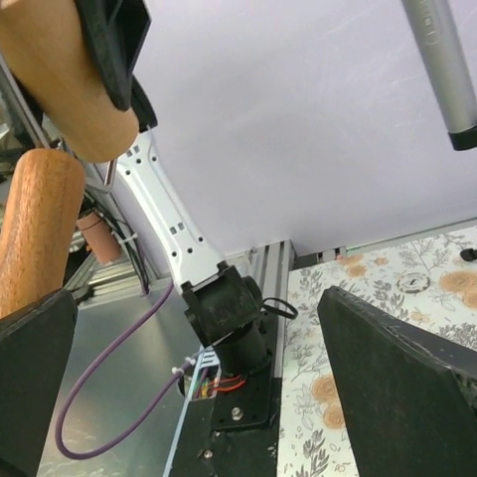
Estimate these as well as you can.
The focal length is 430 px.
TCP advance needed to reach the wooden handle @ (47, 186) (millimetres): 40
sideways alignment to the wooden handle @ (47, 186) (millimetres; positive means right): -57
